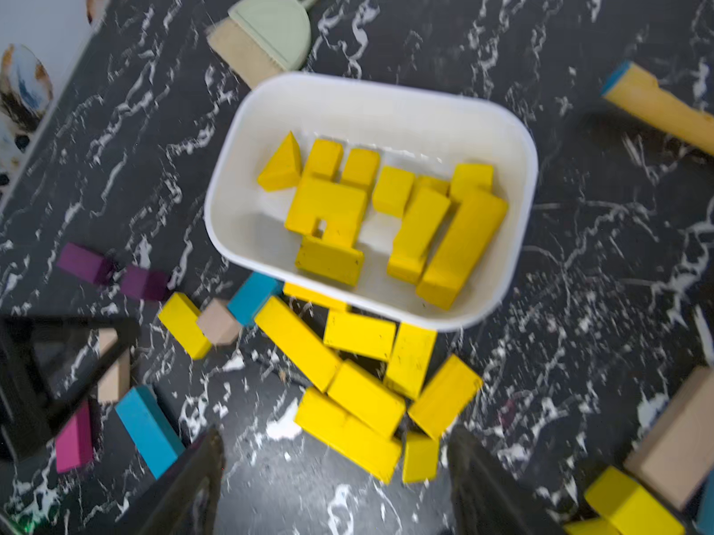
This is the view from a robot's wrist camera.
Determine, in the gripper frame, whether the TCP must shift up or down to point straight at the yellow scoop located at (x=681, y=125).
up

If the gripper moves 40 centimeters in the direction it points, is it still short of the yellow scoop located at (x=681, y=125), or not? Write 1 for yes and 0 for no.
0

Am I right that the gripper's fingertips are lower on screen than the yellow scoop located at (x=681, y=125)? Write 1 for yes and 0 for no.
1

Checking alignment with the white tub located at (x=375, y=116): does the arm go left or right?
right

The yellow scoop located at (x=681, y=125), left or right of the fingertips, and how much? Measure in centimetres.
right by 27.0 centimeters

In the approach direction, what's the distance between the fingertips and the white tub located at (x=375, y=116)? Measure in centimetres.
23.4 centimeters

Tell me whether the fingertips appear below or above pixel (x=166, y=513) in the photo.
above

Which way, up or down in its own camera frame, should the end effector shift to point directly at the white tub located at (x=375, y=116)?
up

